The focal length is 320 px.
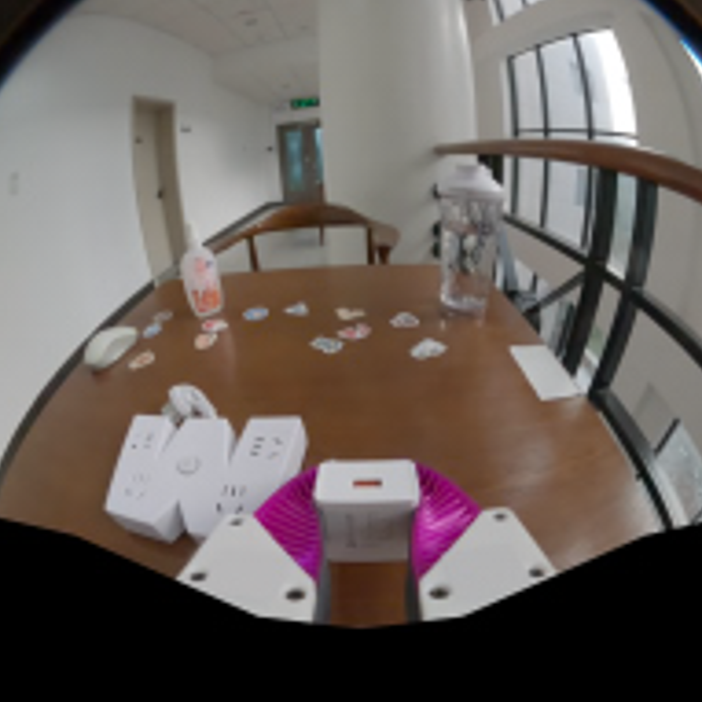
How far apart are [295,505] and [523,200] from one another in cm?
644.5

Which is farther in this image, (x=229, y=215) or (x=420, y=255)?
(x=229, y=215)

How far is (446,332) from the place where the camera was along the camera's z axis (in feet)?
1.316

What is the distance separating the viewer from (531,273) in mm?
4302

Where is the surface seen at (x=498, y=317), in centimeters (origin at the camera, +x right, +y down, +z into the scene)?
(21.0, -4.6, 42.6)

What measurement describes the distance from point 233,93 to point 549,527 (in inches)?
252.39

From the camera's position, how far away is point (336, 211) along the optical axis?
1091mm

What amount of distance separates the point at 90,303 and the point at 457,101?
2792 millimetres

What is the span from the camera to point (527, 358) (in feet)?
1.120

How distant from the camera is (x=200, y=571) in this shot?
67mm

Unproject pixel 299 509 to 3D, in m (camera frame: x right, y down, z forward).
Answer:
(-0.020, 0.060, 0.110)

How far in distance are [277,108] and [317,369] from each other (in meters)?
7.753

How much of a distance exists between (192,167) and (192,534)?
4458 millimetres

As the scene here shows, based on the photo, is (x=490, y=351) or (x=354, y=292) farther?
(x=354, y=292)

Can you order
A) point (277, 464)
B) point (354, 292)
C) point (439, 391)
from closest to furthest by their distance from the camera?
point (277, 464), point (439, 391), point (354, 292)

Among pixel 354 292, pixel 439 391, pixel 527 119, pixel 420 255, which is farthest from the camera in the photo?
pixel 527 119

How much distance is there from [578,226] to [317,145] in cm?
554.5

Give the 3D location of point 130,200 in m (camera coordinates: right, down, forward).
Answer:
(-2.104, -1.385, 2.229)

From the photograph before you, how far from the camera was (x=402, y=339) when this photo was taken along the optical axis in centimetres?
39.1

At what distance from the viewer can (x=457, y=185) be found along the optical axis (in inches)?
13.24

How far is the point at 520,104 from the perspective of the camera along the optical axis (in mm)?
4074

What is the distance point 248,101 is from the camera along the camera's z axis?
460.9cm

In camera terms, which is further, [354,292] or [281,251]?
[281,251]
